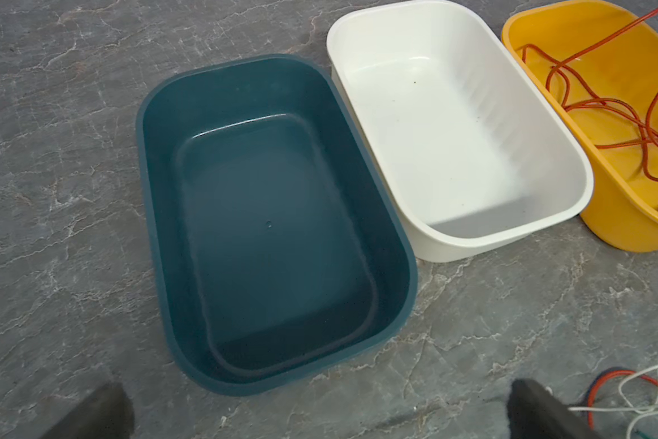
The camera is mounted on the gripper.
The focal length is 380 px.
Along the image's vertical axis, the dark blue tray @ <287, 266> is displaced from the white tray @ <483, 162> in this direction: down.
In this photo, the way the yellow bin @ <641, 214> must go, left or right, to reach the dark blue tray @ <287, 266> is left.
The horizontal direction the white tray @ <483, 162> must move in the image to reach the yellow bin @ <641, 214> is right.
